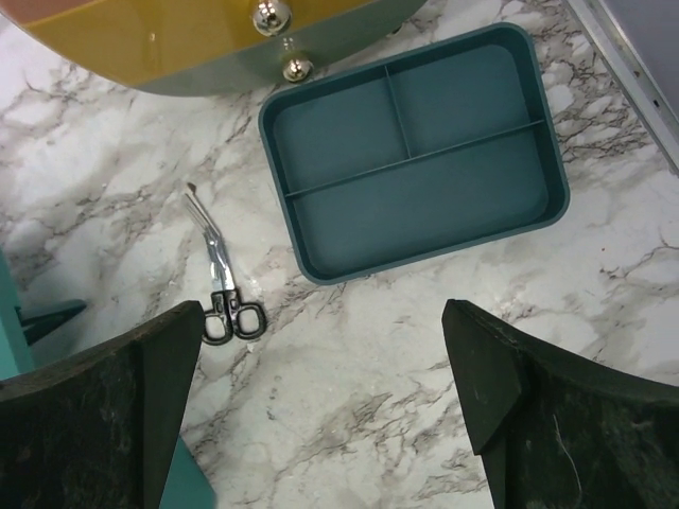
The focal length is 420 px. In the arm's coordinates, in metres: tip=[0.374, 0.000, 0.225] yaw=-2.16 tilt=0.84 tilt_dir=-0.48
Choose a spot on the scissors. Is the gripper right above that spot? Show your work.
Scissors: pixel (229, 308)
Going straight down, the gripper lands at: (357, 265)
Gap right in the image ≈ -0.112 m
Gap up in the image ≈ -0.038 m
Image right, in the arm's axes = (cos(yaw), sin(yaw)) = (cos(-2.16), sin(-2.16)) = (-0.556, -0.831)
Image up, in the arm's axes = (-sin(yaw), cos(yaw)) = (0.831, -0.556)
Move = gap right * image right + gap up * image up = -0.112 * (-0.556, -0.831) + (-0.038) * (0.831, -0.556) = (0.031, 0.114) m
Goal = tip + move = (0.374, 0.000) + (0.031, 0.114) = (0.405, 0.114) m
Length of the move = sqrt(0.031^2 + 0.114^2) = 0.118 m
Lined up (within 0.02 m)? 0.118 >= 0.02, so no
